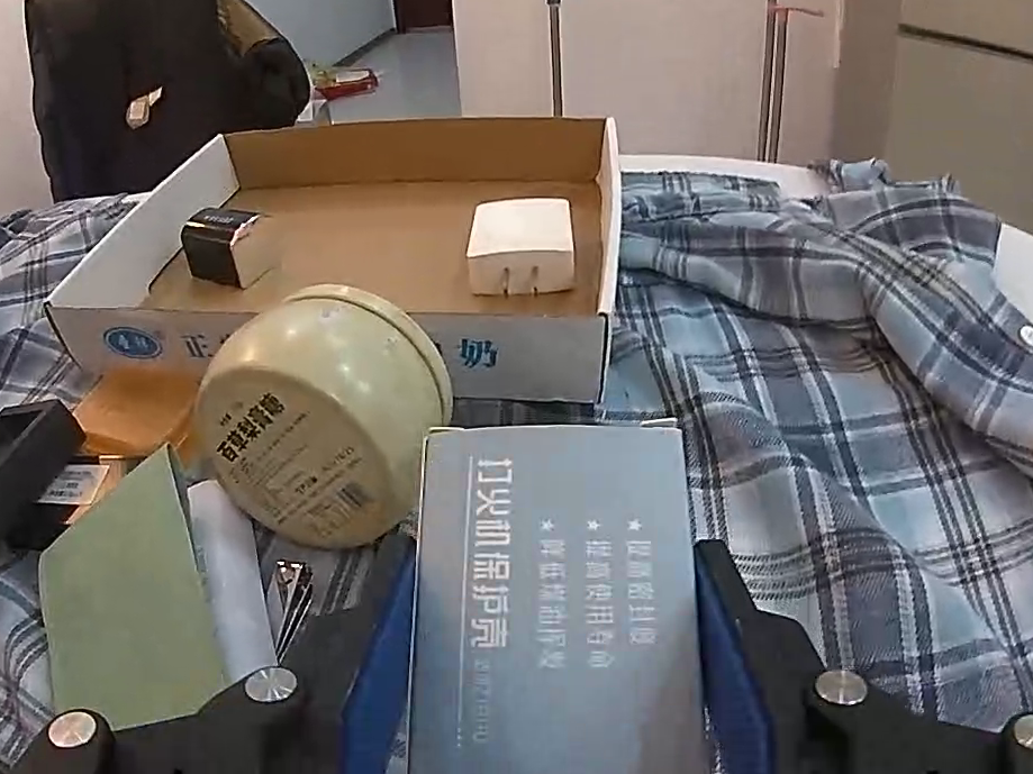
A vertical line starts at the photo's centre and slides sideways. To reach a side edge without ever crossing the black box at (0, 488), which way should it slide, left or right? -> right
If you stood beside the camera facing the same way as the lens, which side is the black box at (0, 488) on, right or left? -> left
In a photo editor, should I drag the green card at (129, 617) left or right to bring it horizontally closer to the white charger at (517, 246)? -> right
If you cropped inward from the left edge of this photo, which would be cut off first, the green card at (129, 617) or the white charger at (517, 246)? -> the green card
